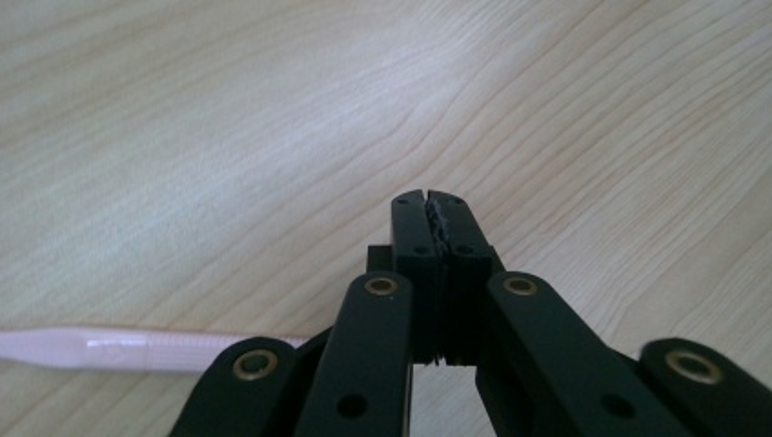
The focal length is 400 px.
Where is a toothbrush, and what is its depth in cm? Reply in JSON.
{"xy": [62, 346], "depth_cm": 12.1}
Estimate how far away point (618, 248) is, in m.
0.167
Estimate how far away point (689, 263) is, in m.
0.175
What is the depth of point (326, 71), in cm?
14.4
